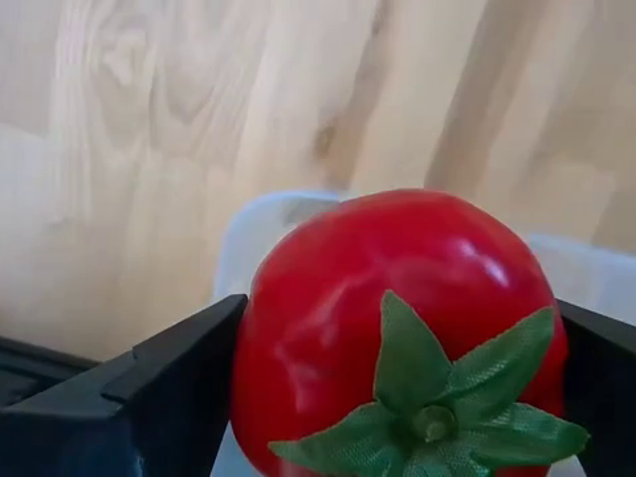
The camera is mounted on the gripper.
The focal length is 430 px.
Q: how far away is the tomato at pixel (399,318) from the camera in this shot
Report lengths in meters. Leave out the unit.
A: 0.066
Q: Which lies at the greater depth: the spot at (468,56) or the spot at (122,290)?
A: spot at (122,290)
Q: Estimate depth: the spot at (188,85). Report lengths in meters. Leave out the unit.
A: 0.210
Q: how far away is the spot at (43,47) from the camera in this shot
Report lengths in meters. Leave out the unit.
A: 0.210
